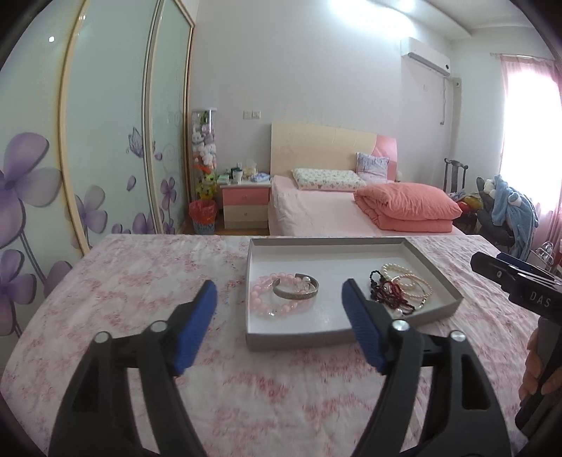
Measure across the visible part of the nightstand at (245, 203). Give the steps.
Physical size ≈ 45.7 cm
Edges: (245, 181), (246, 228)
Size in the image = √((246 − 245)² + (228 − 181)²) = 47 px
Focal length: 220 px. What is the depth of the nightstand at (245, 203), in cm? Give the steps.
Depth = focal length × physical size / size in the image = 220 × 45.7 / 47 = 213.9 cm
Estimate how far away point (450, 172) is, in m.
2.017
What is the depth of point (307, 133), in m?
2.046
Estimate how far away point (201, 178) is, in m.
1.971
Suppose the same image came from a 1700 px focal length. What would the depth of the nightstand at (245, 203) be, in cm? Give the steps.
Depth = focal length × physical size / size in the image = 1700 × 45.7 / 47 = 1653.0 cm
